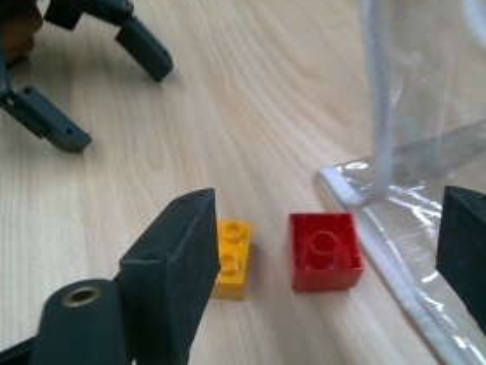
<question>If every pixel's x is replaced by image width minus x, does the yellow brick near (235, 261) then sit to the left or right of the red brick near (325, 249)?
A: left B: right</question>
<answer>B: right</answer>
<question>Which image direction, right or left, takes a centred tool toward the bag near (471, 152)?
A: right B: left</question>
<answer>A: right</answer>
